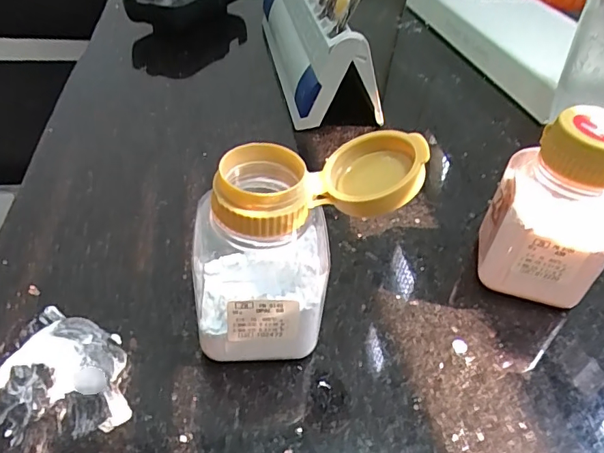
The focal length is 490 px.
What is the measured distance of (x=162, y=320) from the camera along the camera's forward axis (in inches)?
7.14

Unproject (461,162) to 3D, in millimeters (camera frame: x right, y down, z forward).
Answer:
(89, -36, 275)

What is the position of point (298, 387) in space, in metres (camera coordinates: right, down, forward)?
(-0.001, 0.054, 0.164)

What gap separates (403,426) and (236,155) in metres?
0.101

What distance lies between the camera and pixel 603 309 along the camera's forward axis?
200 mm

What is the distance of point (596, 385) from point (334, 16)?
21.0 cm

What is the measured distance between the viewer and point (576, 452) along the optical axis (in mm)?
155

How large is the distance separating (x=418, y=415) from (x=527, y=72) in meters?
0.247

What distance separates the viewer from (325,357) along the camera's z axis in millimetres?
174

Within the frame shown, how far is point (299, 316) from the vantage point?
152mm

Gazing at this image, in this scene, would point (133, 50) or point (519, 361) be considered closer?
point (519, 361)

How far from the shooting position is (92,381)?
16.1 cm

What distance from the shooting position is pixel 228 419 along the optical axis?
15.5 cm

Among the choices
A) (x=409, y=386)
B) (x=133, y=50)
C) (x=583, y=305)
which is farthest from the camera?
(x=133, y=50)

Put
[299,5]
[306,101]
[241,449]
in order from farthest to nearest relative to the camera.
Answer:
[299,5] → [306,101] → [241,449]

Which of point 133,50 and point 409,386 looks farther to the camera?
point 133,50

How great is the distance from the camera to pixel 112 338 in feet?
0.570

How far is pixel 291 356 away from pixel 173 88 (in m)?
0.303

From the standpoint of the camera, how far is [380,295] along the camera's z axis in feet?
0.644

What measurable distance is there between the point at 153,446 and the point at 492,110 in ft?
0.925

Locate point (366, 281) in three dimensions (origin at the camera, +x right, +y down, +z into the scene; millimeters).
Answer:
(27, 23, 202)

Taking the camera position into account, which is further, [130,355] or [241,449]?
[130,355]

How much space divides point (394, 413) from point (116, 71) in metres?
0.375
